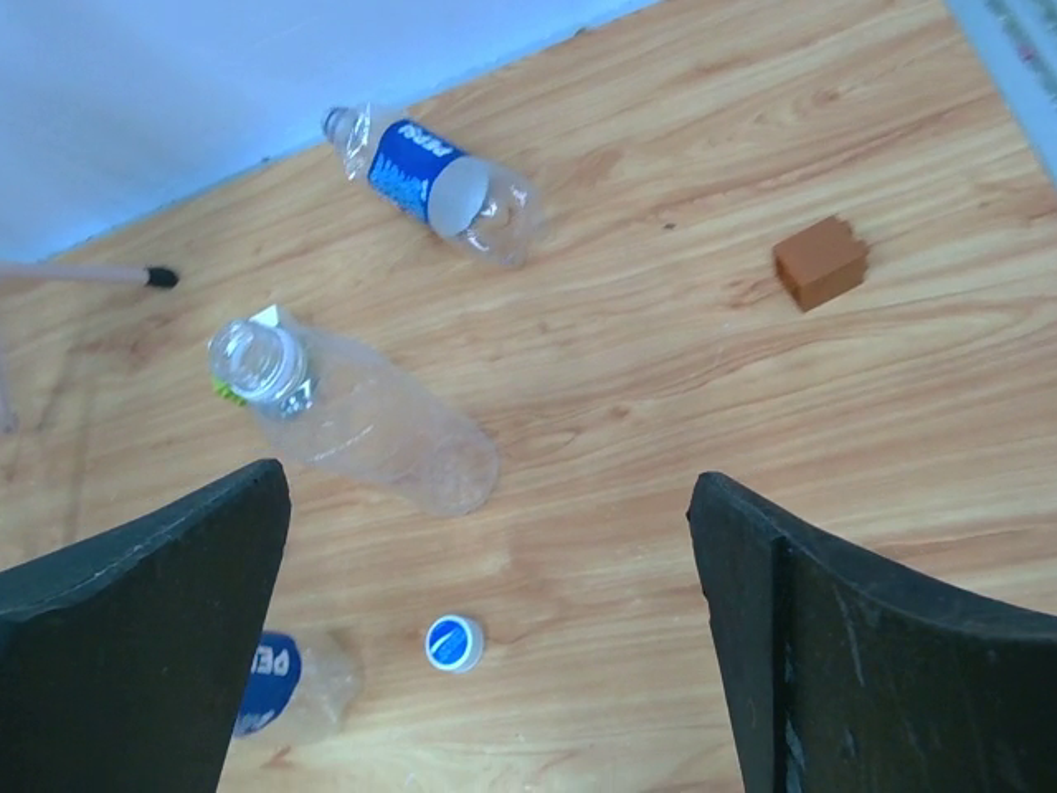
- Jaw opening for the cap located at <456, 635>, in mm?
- 33 millimetres, roughly.
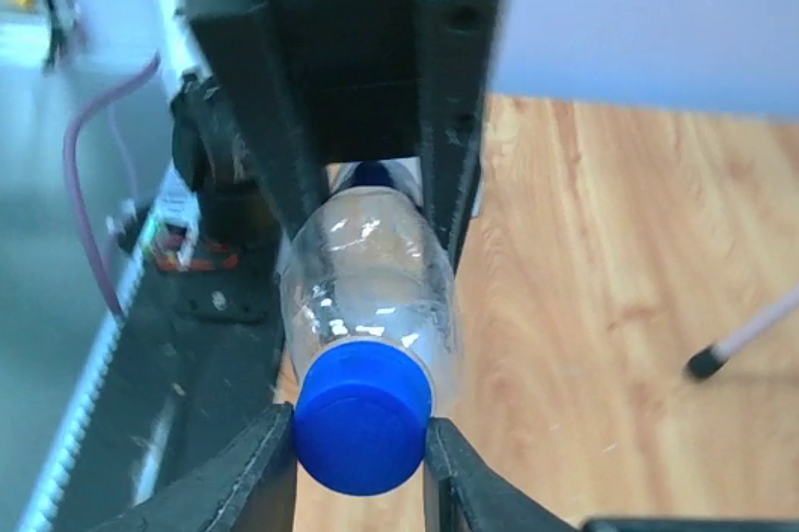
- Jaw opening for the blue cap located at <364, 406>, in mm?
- 27 millimetres, roughly.
